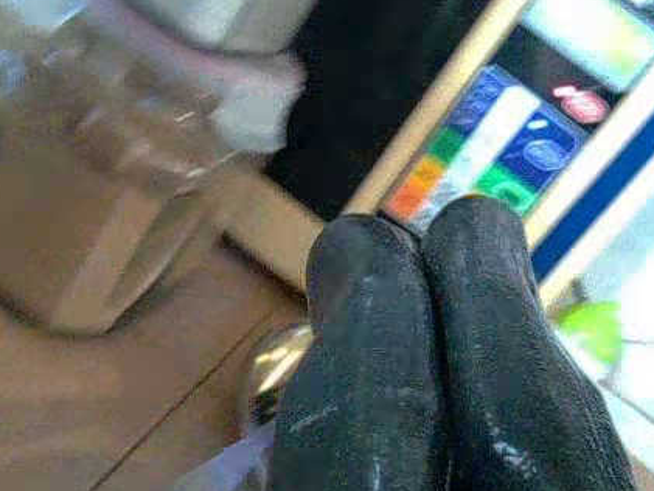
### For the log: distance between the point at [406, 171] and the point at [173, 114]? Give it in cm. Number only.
15.3

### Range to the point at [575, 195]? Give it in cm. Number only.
33.2

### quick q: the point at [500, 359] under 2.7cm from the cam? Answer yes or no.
no

